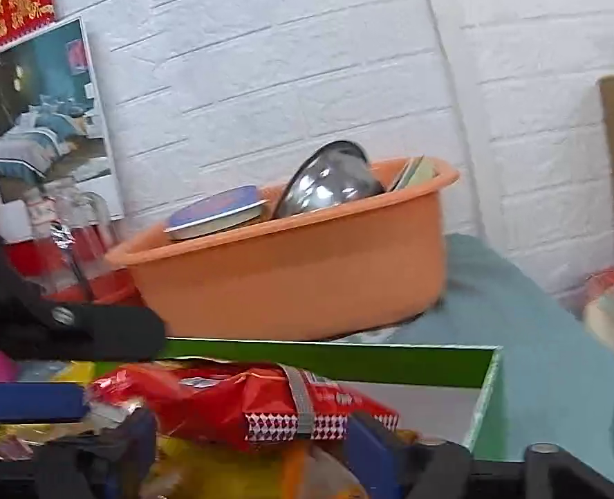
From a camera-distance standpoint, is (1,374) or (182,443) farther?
(1,374)

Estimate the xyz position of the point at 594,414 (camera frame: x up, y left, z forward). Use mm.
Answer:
(-89, -166, 248)

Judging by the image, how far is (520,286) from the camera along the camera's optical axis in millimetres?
445

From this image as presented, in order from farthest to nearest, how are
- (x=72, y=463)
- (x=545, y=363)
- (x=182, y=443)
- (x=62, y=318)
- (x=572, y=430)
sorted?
(x=545, y=363) > (x=572, y=430) > (x=182, y=443) > (x=62, y=318) > (x=72, y=463)

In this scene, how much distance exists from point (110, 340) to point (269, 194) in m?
0.459

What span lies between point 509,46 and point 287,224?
42.9 centimetres

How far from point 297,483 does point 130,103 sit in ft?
1.921

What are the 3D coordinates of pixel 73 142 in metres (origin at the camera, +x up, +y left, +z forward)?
(0.146, 0.301, 0.613)

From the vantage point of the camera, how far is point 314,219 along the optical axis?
0.372m

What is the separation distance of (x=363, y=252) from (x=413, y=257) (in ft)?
0.149

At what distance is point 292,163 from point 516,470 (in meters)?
0.581

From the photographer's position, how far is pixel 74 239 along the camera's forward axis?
0.596 meters

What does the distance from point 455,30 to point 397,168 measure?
0.650 feet

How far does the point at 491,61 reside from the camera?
23.53 inches

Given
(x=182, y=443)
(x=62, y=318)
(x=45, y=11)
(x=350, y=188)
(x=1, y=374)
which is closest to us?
(x=62, y=318)

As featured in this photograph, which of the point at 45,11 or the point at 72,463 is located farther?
the point at 45,11

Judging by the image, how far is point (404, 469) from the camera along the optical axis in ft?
0.288

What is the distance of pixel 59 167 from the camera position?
2.040ft

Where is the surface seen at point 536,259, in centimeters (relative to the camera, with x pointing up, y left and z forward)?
(-0.9, -31.7, 65.8)

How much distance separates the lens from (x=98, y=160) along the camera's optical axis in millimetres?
617

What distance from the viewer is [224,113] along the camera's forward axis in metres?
0.627

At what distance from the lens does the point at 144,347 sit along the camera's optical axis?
0.158 metres
